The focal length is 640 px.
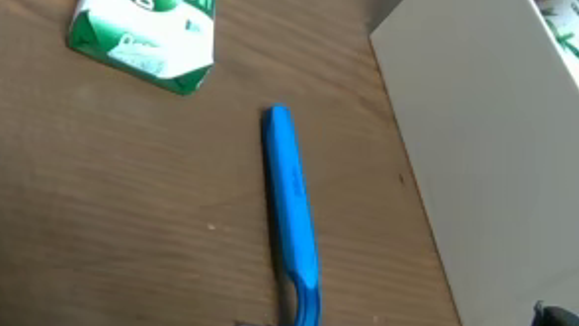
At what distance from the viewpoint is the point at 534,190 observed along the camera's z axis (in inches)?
10.58

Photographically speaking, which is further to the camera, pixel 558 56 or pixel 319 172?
pixel 319 172

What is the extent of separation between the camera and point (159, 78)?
0.261 meters

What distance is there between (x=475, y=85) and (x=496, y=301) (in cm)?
9.5

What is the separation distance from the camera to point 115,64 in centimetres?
25.6

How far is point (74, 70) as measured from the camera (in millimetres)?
248

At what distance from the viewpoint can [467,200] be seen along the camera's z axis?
29.8 centimetres

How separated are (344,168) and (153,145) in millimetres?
97

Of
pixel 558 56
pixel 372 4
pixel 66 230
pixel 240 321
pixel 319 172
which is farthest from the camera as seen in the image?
pixel 372 4

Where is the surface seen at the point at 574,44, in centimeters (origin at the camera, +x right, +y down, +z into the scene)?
(12.8, -5.5, 30.7)

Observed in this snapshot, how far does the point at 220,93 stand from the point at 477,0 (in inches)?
5.13

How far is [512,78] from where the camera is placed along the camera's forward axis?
0.288m

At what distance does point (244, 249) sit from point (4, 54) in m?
0.119

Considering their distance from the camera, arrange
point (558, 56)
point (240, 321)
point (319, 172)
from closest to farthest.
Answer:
1. point (240, 321)
2. point (558, 56)
3. point (319, 172)

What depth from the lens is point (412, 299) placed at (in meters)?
0.284

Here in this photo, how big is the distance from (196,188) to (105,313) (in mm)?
65

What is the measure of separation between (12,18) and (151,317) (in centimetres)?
13.1

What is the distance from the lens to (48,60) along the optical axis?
0.244 meters

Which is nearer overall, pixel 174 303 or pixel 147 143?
pixel 174 303

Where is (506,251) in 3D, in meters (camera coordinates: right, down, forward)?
(0.086, 0.035, 0.275)

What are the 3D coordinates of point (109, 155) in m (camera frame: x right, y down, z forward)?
(-0.068, -0.003, 0.236)

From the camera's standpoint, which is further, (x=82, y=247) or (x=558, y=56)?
(x=558, y=56)

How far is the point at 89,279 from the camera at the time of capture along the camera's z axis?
20.6 centimetres
